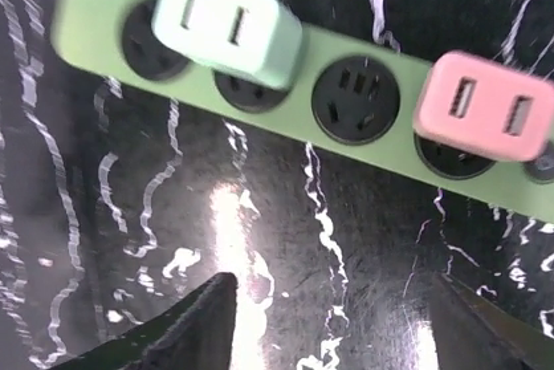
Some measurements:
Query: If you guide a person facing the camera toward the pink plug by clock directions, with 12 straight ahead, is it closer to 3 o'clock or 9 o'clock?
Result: 9 o'clock
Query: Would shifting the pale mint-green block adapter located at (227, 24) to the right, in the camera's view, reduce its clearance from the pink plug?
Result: yes
